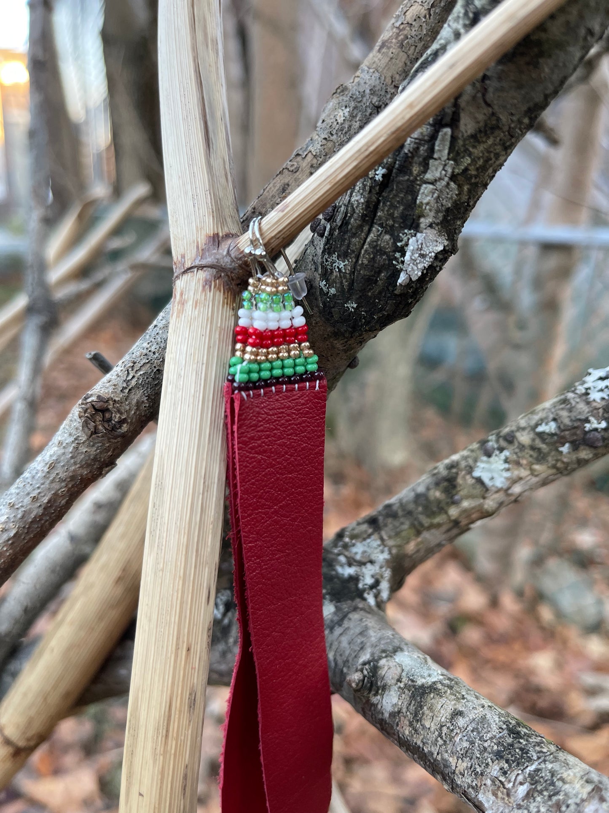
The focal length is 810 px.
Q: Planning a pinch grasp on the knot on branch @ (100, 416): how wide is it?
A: Probably around 1.3 cm.
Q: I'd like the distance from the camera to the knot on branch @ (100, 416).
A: I'd estimate 19.1 cm.
